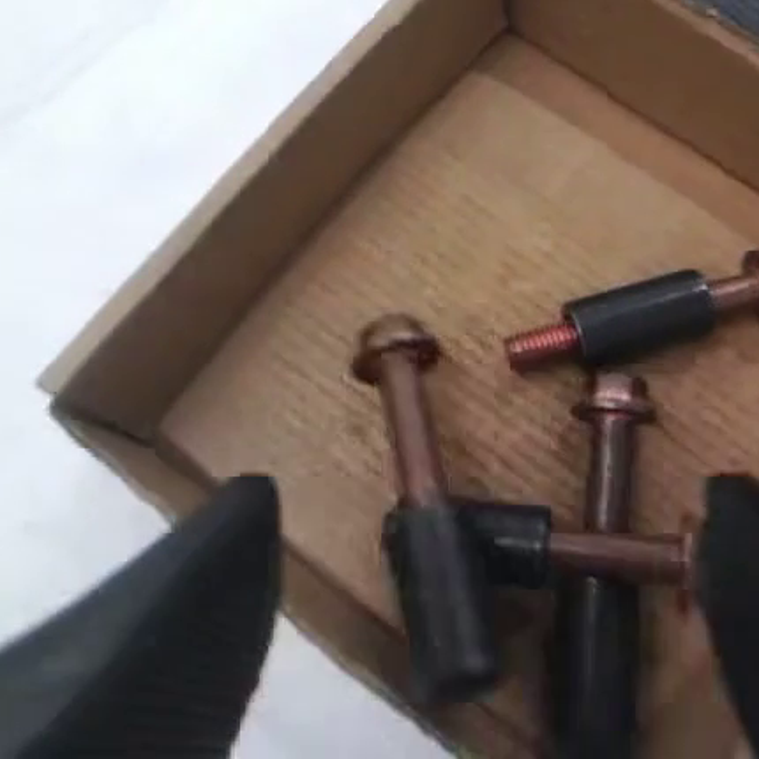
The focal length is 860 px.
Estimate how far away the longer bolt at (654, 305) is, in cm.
20.8
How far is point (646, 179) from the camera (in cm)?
23.3
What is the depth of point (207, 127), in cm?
23.5
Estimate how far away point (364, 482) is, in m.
0.204
